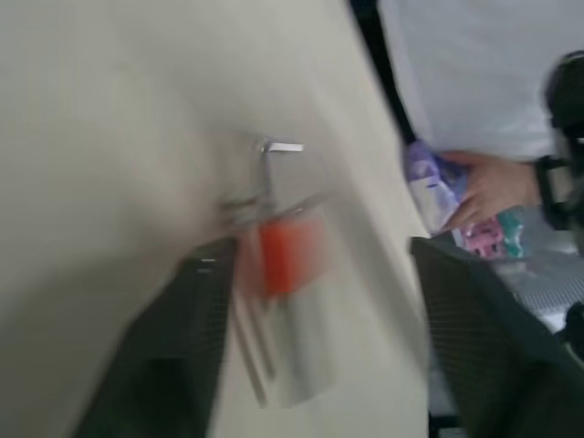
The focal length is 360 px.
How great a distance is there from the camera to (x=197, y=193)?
11.2 cm

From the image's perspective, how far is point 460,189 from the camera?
496 millimetres

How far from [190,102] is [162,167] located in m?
0.030

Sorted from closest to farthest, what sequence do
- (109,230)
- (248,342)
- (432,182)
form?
(109,230)
(248,342)
(432,182)

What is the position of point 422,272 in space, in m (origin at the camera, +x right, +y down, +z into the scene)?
(0.035, 0.014, 0.096)

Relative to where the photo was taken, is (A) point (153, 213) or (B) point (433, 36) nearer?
(A) point (153, 213)

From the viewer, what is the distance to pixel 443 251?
0.289 ft

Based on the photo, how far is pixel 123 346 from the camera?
0.063 metres

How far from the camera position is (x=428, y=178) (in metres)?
0.495

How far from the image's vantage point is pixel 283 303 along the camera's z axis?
0.126m

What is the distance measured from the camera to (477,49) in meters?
0.489

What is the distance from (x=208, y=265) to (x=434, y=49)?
551 mm

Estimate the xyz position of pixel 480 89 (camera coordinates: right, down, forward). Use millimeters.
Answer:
(266, -185, 506)

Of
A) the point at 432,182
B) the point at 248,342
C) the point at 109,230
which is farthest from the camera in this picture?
the point at 432,182

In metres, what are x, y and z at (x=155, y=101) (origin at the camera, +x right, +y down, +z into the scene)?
(-0.041, -0.036, 0.107)

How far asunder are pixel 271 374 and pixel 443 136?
0.525 meters

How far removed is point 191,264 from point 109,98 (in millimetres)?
50

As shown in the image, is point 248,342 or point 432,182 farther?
point 432,182

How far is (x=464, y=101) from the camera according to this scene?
20.38 inches

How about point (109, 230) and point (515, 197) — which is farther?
point (515, 197)

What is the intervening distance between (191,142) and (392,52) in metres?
0.519

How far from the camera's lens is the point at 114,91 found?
96 millimetres

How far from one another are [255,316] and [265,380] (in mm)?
19
